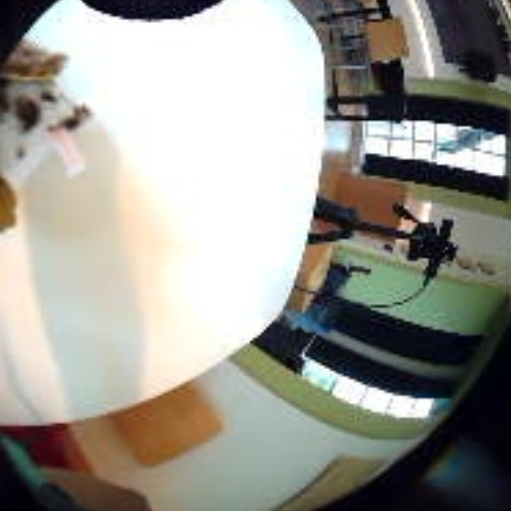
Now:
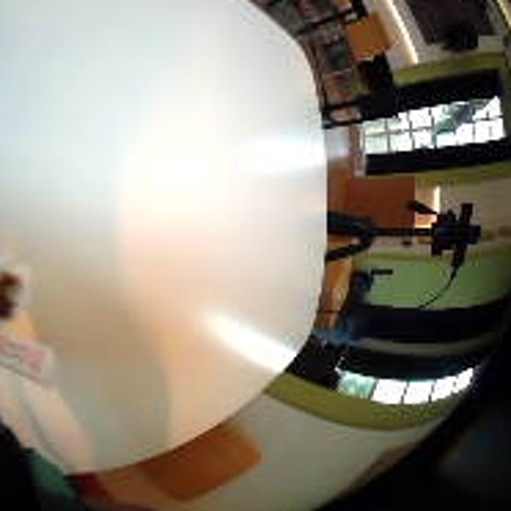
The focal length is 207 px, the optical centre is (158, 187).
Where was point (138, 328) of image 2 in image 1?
[131, 271]
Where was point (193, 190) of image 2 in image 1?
[197, 150]
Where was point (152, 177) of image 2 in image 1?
[161, 130]
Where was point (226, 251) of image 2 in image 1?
[218, 212]
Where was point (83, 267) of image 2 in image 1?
[89, 207]
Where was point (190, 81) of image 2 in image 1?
[208, 46]
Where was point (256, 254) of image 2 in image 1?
[245, 220]
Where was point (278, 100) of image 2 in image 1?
[288, 80]
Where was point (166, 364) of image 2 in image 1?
[151, 310]
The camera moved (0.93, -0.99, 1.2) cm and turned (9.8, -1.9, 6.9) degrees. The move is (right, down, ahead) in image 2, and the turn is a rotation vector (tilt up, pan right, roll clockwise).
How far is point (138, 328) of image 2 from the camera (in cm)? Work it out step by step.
Match in image 1: (131, 271)
Lens distortion: too large to triangulate
Depth ≈ 15.3 cm
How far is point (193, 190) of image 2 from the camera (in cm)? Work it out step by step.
Match in image 1: (197, 150)
Lens distortion: small
Corrected for the turn = (197, 150) rotated by (-9.8, 1.9, -6.9) degrees = (201, 181)
Disparity in y = 181 − 190 = -9 px, too small to triangulate
Depth ≈ 18.4 cm
